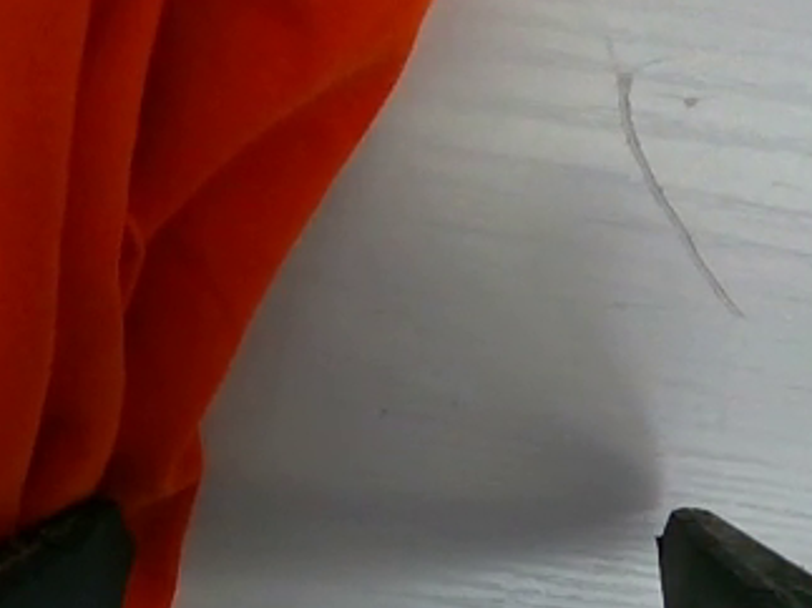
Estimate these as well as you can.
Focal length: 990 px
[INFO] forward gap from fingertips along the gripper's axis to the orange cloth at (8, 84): 0.025 m
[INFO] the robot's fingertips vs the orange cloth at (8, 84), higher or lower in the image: lower
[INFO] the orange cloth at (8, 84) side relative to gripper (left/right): left
